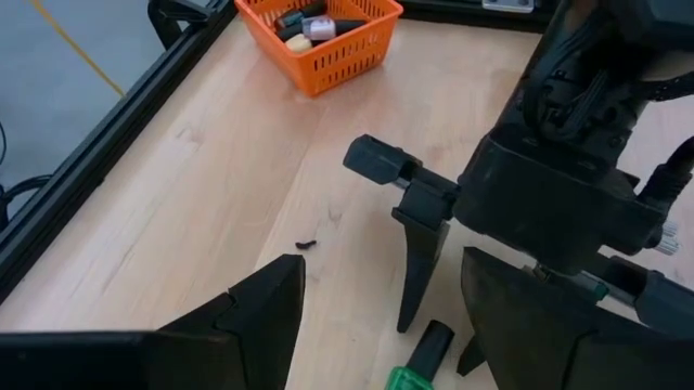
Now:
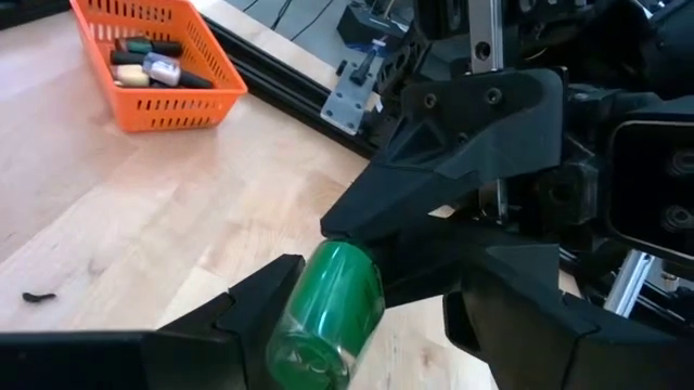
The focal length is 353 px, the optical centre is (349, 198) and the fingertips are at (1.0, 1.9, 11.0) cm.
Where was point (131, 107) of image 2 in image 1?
[310, 70]
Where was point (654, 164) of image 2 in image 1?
out of view
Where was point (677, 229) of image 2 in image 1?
out of view
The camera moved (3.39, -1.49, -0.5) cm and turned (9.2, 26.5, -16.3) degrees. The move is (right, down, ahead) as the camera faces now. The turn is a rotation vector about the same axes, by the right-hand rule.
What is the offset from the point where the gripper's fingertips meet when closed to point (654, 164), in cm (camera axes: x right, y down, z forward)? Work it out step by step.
Match in image 1: out of view, so can't triangulate
Depth by eye ≈ 11.2 cm
Right of the camera = (x − centre x) × depth ÷ focal length = (654 − 349) × 11.2 ÷ 353 = 9.7 cm
Down from the camera = (y − centre y) × depth ÷ focal length = (164 − 198) × 11.2 ÷ 353 = -1.1 cm
Offset = (right, down, depth) − fingertips = (9.7, -1.1, 11.2) − (1.0, 1.9, 11.0) = (8.7, -3.0, 0.2) cm
Between the fingers? no
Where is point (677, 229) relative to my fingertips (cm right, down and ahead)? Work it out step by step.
Match in image 1: out of view, so can't triangulate
Depth by eye ≈ 11.2 cm
Right of the camera = (x − centre x) × depth ÷ focal length = (677 − 349) × 11.2 ÷ 353 = 10.4 cm
Down from the camera = (y − centre y) × depth ÷ focal length = (229 − 198) × 11.2 ÷ 353 = 1.0 cm
Offset = (right, down, depth) − fingertips = (10.4, 1.0, 11.2) − (1.0, 1.9, 11.0) = (9.4, -0.9, 0.2) cm
Between the fingers? no
